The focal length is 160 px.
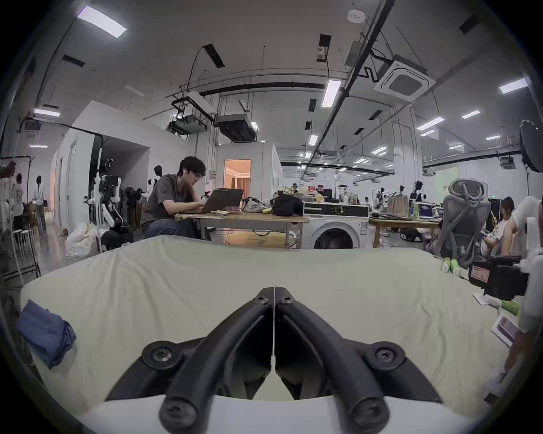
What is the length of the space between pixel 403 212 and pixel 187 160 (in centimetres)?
201.7

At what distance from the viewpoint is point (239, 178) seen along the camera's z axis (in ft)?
22.012

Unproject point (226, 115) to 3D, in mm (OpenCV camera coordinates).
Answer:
(-1506, -3393, 4531)

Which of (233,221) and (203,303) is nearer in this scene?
(203,303)

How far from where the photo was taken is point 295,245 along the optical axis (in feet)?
4.573

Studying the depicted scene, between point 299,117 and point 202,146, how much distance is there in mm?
4722

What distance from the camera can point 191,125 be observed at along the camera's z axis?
4.565m

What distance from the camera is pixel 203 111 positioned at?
4.074m

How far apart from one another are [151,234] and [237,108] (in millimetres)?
6922

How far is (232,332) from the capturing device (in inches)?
2.48

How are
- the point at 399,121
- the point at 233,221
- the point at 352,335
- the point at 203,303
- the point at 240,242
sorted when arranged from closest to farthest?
the point at 352,335, the point at 203,303, the point at 233,221, the point at 240,242, the point at 399,121

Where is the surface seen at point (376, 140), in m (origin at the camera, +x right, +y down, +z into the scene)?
(5.104, -3.751, 6.167)

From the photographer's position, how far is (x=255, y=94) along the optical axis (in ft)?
16.749

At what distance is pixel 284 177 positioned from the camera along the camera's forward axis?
8094 mm

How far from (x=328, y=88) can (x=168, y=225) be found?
3.938m

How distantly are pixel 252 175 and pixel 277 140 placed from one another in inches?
112.67

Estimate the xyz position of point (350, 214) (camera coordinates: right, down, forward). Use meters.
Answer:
(0.656, -0.028, 1.236)

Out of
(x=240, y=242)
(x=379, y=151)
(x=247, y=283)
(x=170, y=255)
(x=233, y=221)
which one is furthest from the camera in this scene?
(x=379, y=151)

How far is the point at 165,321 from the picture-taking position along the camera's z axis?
28.0 centimetres

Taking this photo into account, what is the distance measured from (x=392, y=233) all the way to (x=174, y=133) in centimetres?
812.9

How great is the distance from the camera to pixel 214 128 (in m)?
5.582

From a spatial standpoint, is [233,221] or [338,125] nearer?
[233,221]

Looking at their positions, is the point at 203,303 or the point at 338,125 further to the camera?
the point at 338,125
